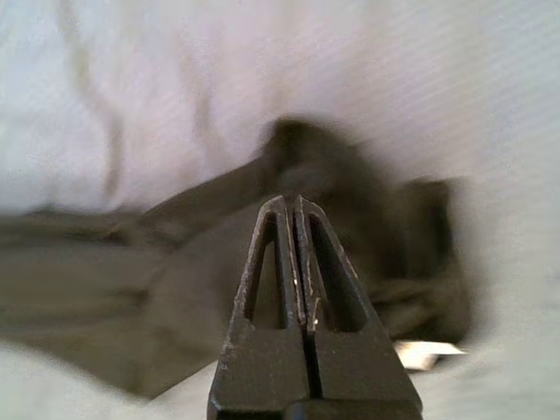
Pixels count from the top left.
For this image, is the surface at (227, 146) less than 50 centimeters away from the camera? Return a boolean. true
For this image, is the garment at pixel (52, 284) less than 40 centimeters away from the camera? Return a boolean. true
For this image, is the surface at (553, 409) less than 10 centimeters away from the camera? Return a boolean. false
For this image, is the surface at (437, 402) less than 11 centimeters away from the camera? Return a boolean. false
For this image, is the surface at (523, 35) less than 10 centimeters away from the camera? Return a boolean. false
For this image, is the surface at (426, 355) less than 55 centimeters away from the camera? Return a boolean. true
